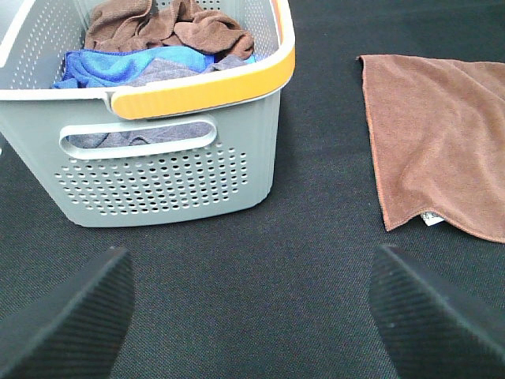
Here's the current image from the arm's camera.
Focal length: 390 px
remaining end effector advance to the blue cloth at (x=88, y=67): 38.9 centimetres.
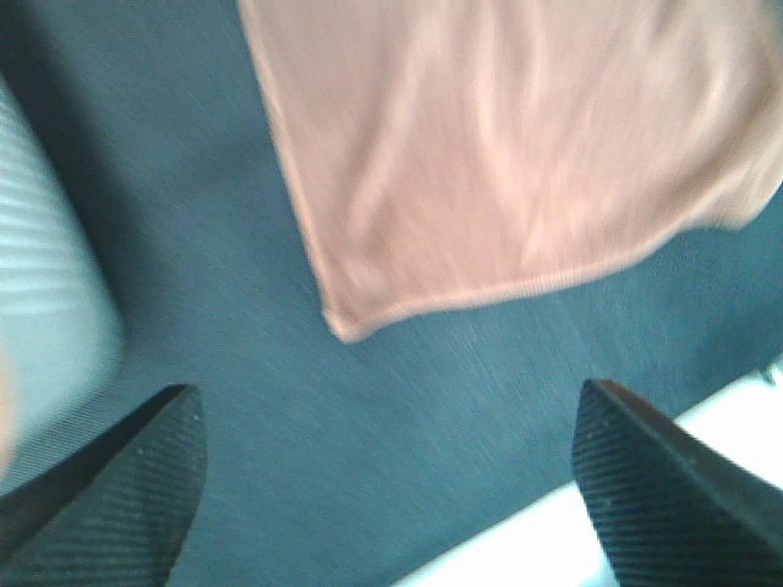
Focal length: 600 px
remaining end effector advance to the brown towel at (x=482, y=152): 30.5 centimetres.
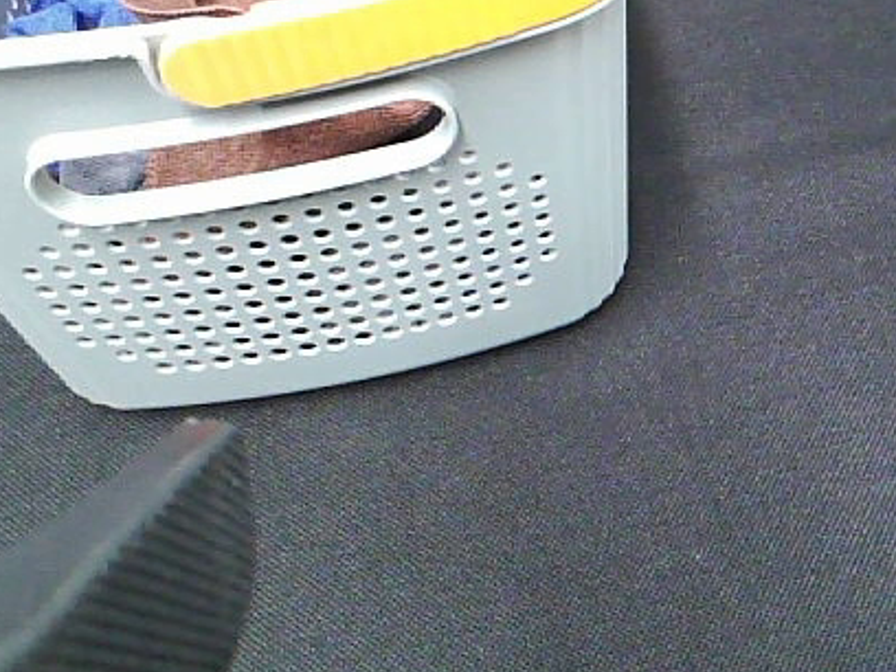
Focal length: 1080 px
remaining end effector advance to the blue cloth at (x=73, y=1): 38.2 centimetres.
